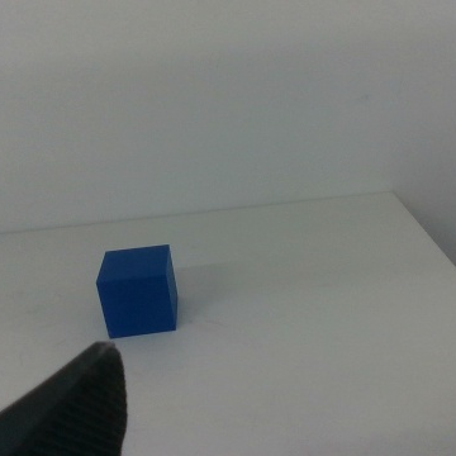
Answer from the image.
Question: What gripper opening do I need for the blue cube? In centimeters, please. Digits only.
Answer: 5.6

